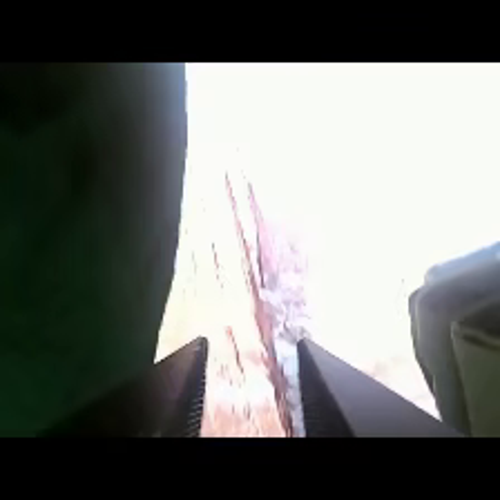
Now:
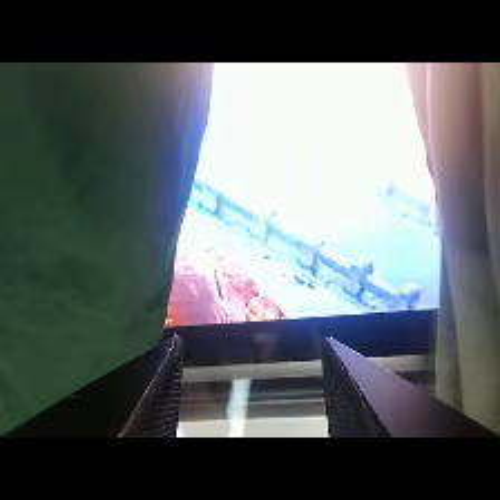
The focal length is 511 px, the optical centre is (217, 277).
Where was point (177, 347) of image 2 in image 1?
on the gripper
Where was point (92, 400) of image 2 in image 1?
on the gripper
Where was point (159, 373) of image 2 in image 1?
on the gripper
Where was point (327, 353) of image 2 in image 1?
on the gripper
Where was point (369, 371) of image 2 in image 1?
on the gripper
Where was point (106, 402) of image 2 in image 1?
on the gripper
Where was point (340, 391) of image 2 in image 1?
on the gripper
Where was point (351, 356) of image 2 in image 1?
on the gripper
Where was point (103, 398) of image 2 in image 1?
on the gripper
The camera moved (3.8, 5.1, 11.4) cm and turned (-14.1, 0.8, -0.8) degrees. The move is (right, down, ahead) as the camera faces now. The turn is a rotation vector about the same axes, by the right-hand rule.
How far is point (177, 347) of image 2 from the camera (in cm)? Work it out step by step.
In image 1: it moves with the camera, so can't triangulate
Estimated depth ≈ 15.7 cm
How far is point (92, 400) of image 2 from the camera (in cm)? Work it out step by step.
In image 1: it moves with the camera, so can't triangulate
Estimated depth ≈ 11.4 cm
